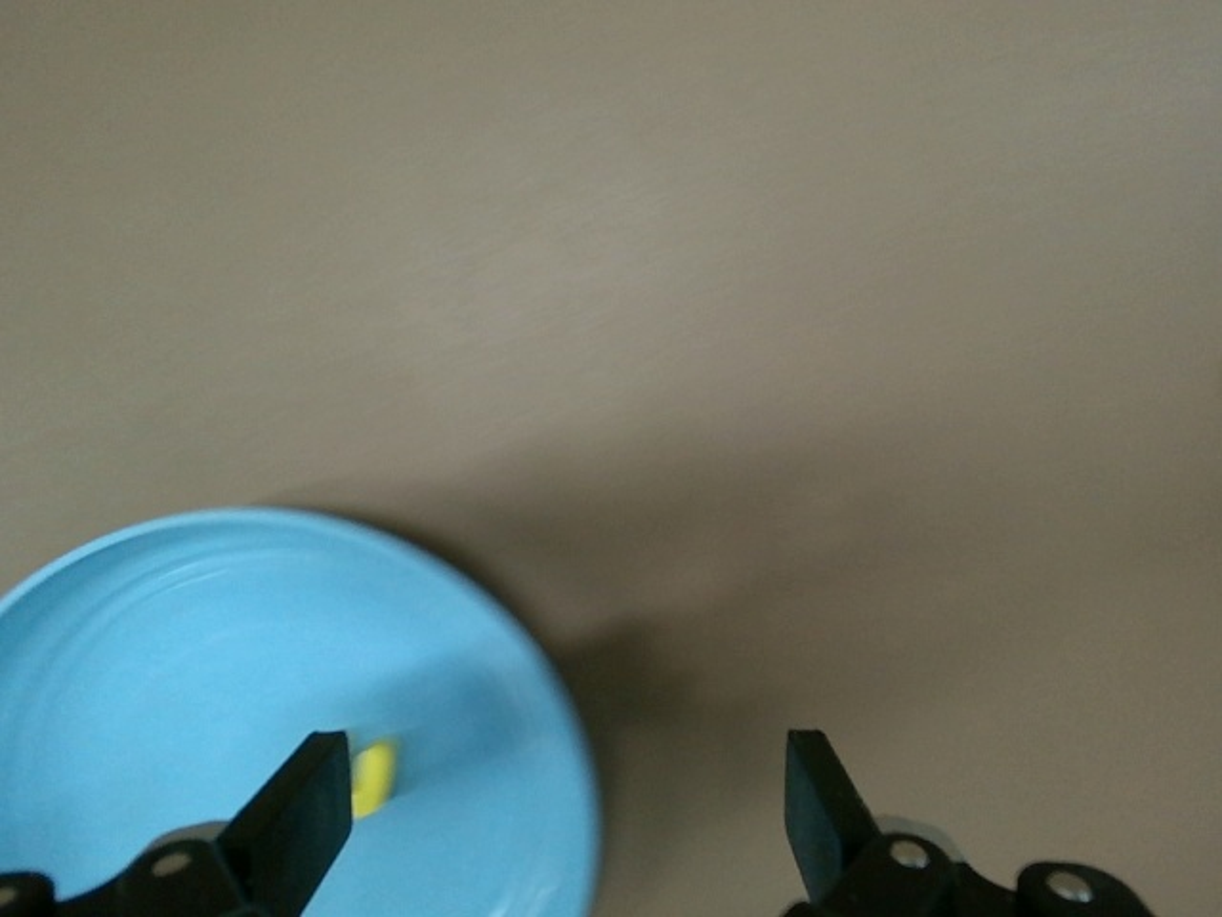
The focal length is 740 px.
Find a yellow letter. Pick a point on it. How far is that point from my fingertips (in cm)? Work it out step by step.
Where the fingertips would meet: pixel (570, 746), depth ≈ 16.4 cm
Yellow letter: pixel (373, 778), depth ≈ 22.8 cm
Ahead = object depth − fingertip depth = 22.8 − 16.4 = 6.4 cm
Right of the fingertips ≈ -6.5 cm
Down from the fingertips ≈ 3.4 cm
Total distance = √(ahead² + right² + down²) = √(6.4² + (-6.5)² + 3.4²) = 9.7 cm
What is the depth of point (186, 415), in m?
0.226
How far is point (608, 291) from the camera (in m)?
0.229
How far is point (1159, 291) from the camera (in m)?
0.240
